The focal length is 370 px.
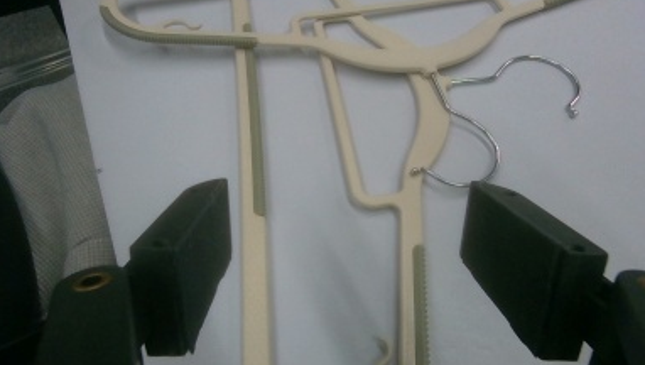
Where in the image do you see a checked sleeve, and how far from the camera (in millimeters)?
[49,195], 260 millimeters

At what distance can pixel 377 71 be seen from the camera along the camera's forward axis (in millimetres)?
237

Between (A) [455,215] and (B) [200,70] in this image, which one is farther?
(B) [200,70]

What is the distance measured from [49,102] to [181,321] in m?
0.302

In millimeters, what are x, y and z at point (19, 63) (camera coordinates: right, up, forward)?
(-1001, 393, 1172)

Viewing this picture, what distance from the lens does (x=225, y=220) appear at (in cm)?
9.3

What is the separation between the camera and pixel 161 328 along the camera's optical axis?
6.9 cm

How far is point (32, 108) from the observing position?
0.284 metres

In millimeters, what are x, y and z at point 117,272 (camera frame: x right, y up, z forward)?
(-37, -16, 66)

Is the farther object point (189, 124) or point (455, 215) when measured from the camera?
point (189, 124)

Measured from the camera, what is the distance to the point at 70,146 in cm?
26.3

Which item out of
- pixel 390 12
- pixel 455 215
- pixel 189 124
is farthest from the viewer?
pixel 390 12

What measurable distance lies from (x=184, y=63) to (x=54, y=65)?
1.251m

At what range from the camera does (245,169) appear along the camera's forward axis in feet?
0.653

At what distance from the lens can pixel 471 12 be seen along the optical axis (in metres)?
0.264

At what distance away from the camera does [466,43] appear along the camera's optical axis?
0.245 m

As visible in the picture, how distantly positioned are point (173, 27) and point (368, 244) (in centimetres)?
21.1

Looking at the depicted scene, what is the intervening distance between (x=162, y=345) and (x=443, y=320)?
0.417 feet
